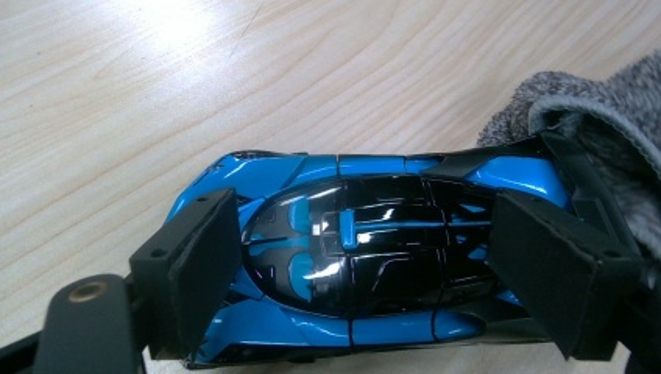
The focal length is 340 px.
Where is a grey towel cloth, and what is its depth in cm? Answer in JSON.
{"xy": [625, 153], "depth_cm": 12.3}
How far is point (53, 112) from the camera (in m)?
0.15
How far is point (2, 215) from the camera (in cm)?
12.6
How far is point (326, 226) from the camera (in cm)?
10.3
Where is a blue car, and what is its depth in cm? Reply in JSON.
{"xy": [365, 276], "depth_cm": 9.6}
